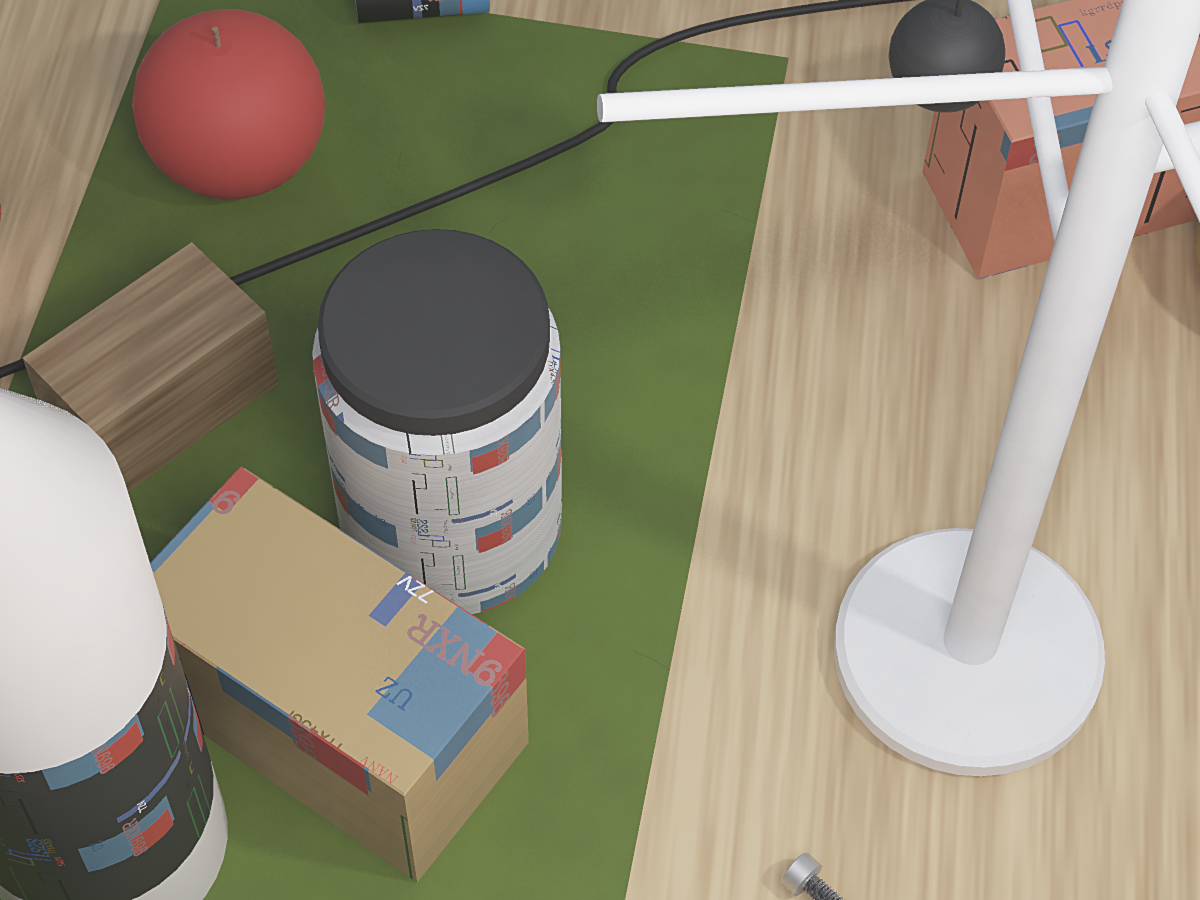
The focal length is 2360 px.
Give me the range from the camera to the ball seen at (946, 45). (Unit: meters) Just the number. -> 0.793
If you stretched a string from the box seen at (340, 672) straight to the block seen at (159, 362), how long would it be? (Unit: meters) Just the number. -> 0.174
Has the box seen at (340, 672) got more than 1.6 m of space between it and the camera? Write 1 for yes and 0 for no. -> 0
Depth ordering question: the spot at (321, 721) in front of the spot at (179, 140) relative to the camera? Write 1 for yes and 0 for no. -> 1
